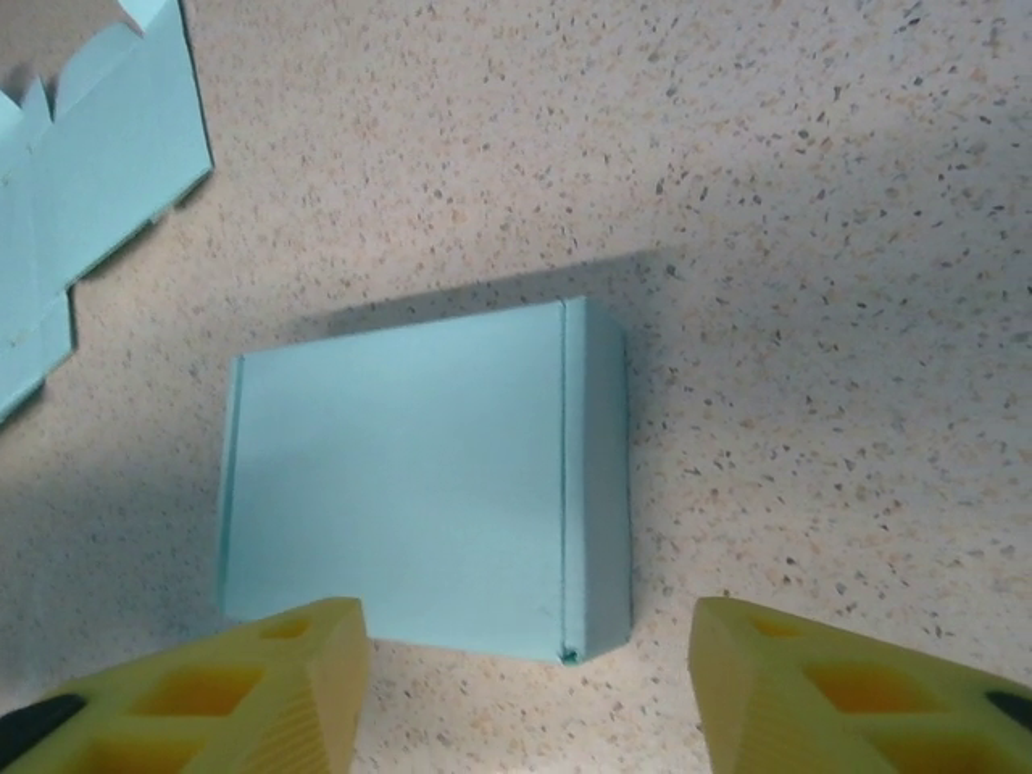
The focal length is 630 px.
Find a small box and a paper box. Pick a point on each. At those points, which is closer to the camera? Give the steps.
Small box: at (428, 471), depth ≈ 19.9 cm
Paper box: at (94, 165), depth ≈ 41.6 cm
Depths: 19.9 < 41.6
Closer: small box
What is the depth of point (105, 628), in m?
0.333
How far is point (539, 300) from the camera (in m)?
0.238
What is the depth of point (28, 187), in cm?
46.0
